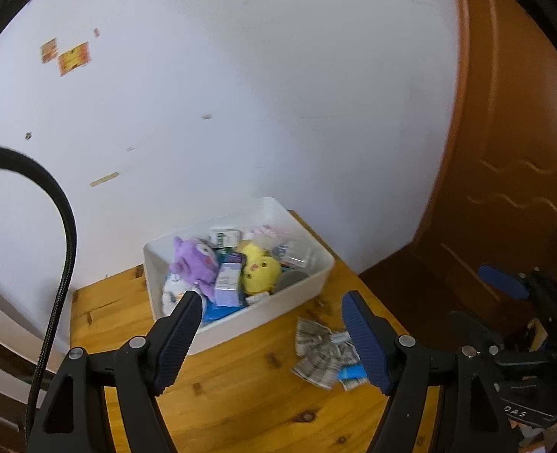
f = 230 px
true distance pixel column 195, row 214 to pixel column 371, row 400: 19.3 inches
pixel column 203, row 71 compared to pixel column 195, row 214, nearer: pixel column 203, row 71
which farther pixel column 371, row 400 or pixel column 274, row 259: pixel column 274, row 259
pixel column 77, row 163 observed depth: 11.4 inches
